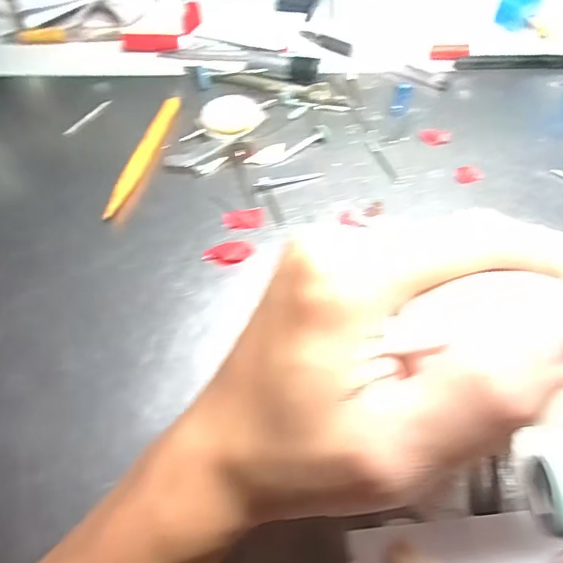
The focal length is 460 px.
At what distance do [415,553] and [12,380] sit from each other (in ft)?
0.676

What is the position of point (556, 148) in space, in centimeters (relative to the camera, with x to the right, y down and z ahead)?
(18.1, -8.8, 30.4)

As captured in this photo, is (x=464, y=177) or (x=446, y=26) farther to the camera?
(x=446, y=26)

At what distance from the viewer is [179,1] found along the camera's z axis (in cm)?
41.8

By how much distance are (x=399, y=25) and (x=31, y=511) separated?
414mm

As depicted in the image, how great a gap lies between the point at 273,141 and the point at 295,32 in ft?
0.432

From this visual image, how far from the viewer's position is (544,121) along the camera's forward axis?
0.320 m

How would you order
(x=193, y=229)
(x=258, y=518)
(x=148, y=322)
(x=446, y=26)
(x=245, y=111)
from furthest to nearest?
(x=446, y=26)
(x=245, y=111)
(x=193, y=229)
(x=148, y=322)
(x=258, y=518)

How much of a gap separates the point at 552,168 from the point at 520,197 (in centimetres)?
3.5

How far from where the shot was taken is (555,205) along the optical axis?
277mm

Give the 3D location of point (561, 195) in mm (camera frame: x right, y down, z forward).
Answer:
(170, -52, 281)

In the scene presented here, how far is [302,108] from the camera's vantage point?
1.098ft

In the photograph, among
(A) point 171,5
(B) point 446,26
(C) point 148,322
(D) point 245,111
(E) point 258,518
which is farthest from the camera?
(A) point 171,5

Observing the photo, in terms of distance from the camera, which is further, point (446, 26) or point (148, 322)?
point (446, 26)

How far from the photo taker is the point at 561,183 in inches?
11.23

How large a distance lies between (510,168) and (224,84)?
21.6cm

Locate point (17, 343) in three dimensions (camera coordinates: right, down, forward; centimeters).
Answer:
(-14.3, 3.3, 24.9)

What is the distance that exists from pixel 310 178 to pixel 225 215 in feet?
0.201

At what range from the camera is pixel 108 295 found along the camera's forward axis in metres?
0.265

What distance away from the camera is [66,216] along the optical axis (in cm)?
29.4

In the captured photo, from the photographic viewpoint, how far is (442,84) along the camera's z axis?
0.345 metres

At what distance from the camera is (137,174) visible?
304 millimetres

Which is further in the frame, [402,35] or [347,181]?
[402,35]
